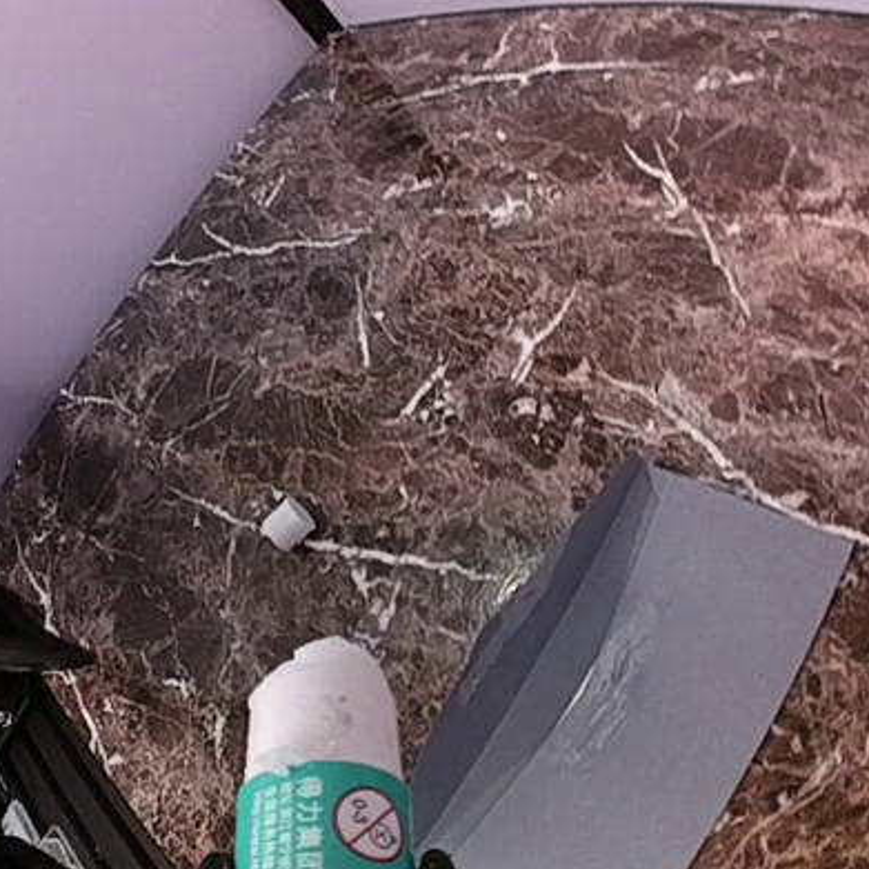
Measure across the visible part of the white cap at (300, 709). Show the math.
Actual size ≈ 2.0 cm
Edges: (250, 711), (394, 706)
Size in pixels = √((394 − 250)² + (711 − 706)²) = 144 px
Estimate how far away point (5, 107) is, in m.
0.640
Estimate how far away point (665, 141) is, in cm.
42.0
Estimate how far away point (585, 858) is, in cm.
28.3
